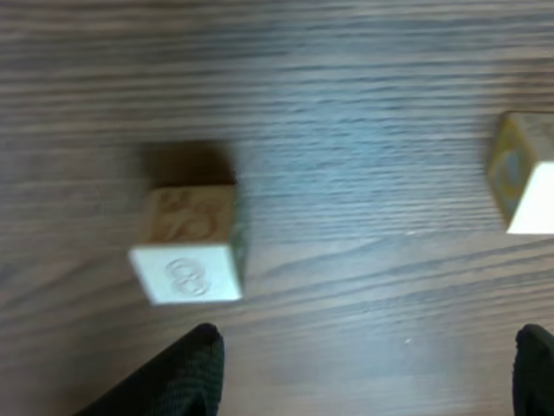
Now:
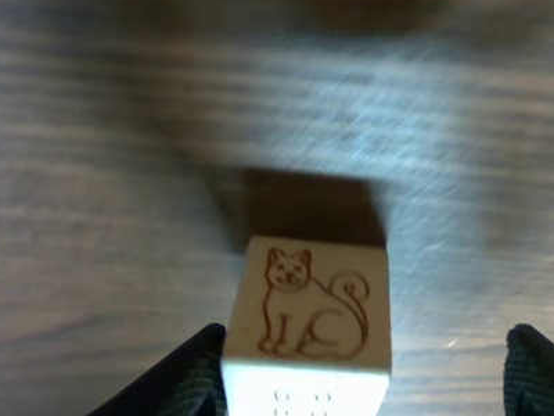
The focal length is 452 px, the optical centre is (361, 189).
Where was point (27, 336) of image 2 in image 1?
[43, 285]
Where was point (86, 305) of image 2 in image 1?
[80, 252]
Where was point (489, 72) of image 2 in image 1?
[269, 60]
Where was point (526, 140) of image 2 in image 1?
[307, 95]
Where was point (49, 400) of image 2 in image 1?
[65, 346]
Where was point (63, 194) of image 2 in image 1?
[55, 169]
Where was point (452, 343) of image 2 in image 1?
[329, 246]
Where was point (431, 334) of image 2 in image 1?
[312, 241]
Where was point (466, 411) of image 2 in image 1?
[367, 308]
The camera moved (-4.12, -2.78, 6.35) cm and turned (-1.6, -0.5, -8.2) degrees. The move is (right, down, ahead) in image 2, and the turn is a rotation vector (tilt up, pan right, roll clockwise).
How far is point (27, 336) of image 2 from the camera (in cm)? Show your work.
Match in image 1: (43, 285)
Lens distortion: too large to triangulate
Depth by eye ~ 13.5 cm
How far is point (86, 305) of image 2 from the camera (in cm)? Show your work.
Match in image 1: (80, 252)
Lens distortion: small
Without the rotation = (80, 252) rotated by (1.6, 0.5, 8.2) degrees = (81, 199)
Shift in y = 199 - 305 = -106 px
Pixels from centre = 199 - 189 = 10 px
Depth = (focal length * move down - pixels from centre * move ahead) / shift = (452 * (-2.78) - 10 * 6.35) / (-106) = (-1256.56 - 63.5) / (-106) = -1320.06 / (-106) = 12.5 cm
